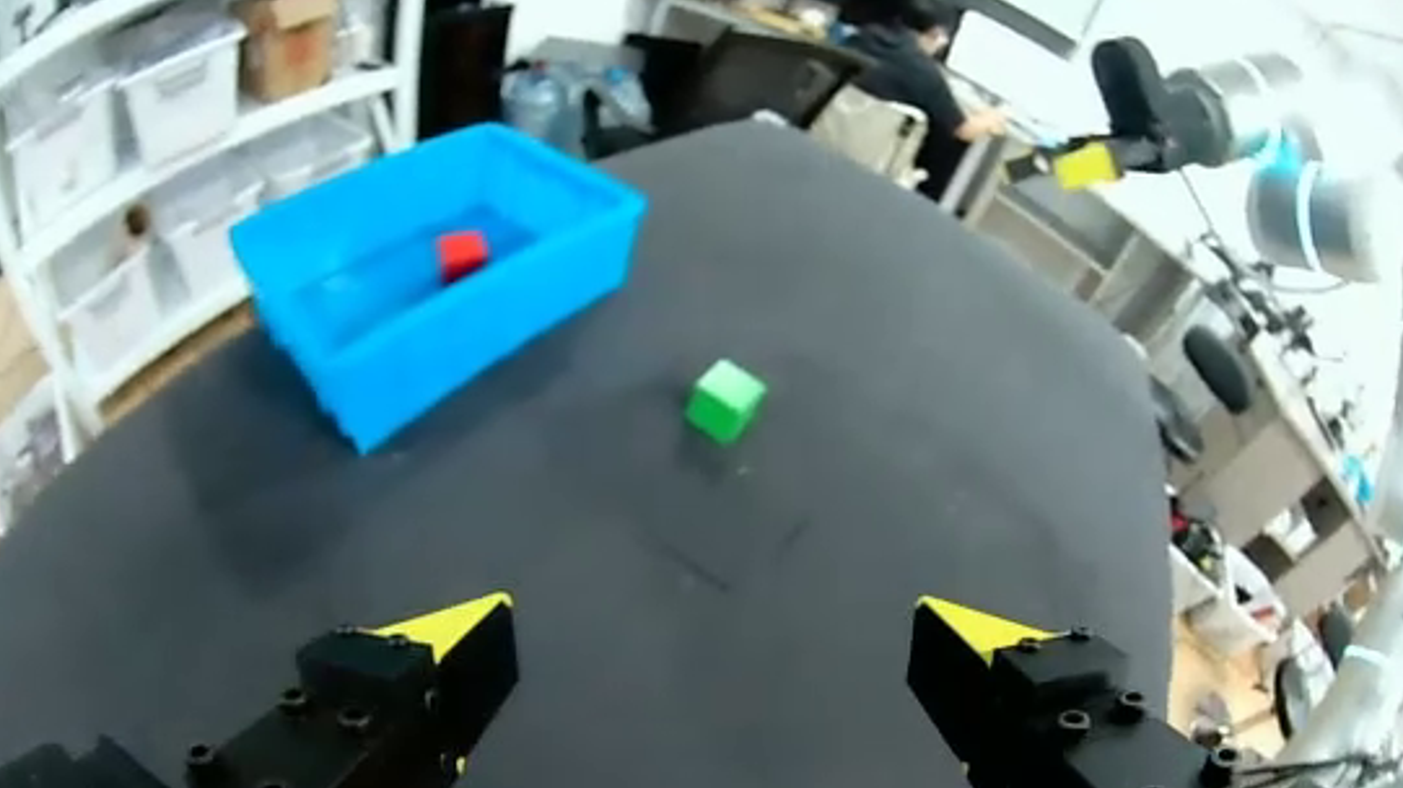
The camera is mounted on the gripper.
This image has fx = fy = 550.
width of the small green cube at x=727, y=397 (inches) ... 1.4
